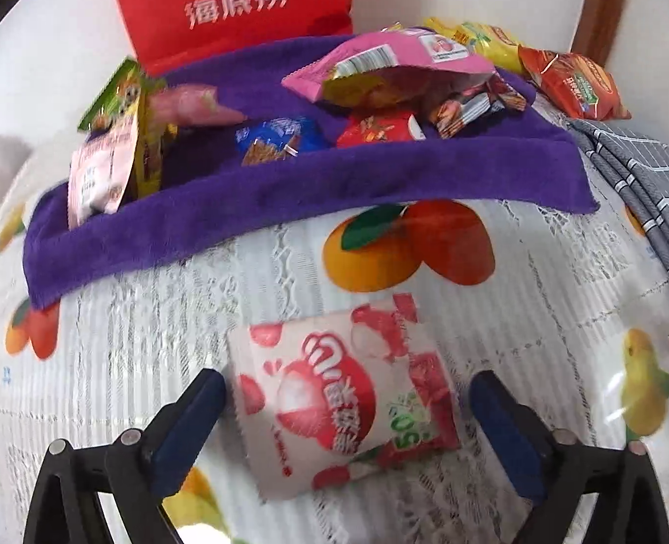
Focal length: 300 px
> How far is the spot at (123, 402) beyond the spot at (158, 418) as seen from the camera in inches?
1.3 inches farther.
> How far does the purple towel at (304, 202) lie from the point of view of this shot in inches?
About 5.3 inches.
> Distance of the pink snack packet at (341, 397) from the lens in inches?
I'd estimate 3.9 inches.
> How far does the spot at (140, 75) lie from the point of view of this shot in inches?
It's about 6.0 inches away.
